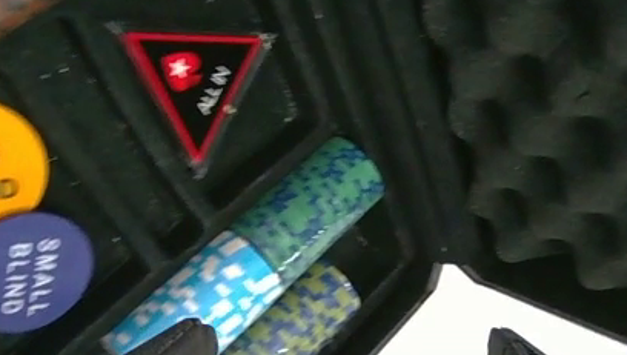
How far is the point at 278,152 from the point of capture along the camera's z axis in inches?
11.98

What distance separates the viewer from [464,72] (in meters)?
0.284

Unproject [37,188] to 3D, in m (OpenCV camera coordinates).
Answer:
(-0.098, 0.005, 0.247)

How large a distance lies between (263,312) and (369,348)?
6.5cm

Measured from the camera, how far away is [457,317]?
0.474 meters

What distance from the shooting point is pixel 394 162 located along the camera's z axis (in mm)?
316

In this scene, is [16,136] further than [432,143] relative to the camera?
No

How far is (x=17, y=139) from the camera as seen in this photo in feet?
0.786

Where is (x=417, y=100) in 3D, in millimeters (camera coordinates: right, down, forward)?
(46, -33, 296)

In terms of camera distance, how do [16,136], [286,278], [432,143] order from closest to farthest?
1. [16,136]
2. [286,278]
3. [432,143]

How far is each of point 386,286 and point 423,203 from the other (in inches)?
2.07

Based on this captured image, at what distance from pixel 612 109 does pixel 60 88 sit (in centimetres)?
19.7

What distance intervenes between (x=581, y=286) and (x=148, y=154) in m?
0.197

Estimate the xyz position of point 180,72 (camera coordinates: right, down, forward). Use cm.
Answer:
(-5.1, -3.9, 26.9)

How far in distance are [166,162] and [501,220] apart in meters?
0.159

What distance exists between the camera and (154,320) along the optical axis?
0.263 metres

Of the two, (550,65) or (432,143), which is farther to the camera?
(432,143)

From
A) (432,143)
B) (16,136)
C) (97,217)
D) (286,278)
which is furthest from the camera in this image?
(432,143)

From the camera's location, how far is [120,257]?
10.82 inches

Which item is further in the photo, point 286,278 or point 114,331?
point 286,278

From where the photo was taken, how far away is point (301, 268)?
29.5cm

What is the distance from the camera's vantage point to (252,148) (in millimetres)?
304

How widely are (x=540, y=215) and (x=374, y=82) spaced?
96 millimetres
